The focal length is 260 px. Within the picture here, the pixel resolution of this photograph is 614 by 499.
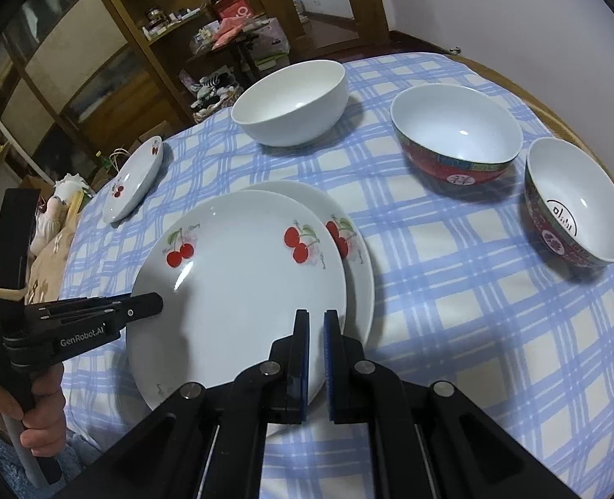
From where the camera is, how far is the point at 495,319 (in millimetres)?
124

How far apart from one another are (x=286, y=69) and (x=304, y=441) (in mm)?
384

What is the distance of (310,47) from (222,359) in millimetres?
2048

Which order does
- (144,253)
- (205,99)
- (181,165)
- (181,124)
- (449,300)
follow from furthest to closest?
1. (181,124)
2. (205,99)
3. (181,165)
4. (144,253)
5. (449,300)

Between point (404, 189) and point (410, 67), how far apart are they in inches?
10.42

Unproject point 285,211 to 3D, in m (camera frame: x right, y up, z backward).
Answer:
(-0.016, 0.027, -0.181)

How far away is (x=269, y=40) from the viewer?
41.66 inches

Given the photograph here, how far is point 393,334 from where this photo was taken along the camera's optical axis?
0.146 m

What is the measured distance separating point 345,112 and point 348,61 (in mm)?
1603

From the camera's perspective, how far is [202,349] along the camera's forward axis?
0.175 meters

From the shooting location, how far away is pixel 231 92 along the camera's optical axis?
1.098m

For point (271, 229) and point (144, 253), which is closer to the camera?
point (271, 229)

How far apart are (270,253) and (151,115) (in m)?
1.476

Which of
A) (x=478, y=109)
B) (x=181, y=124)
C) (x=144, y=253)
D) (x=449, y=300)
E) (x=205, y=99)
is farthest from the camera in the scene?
(x=181, y=124)

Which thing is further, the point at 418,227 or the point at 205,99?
the point at 205,99

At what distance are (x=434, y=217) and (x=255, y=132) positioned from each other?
18.5 centimetres

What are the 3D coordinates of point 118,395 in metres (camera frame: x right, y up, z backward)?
(-0.202, -0.153, -0.182)

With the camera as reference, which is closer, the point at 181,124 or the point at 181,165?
the point at 181,165

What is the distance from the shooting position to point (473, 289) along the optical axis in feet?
0.460

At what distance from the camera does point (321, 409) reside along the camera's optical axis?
139 millimetres

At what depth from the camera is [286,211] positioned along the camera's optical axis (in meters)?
0.181

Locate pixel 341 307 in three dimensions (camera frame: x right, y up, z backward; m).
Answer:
(0.018, -0.031, -0.136)

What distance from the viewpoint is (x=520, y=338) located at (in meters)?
0.111
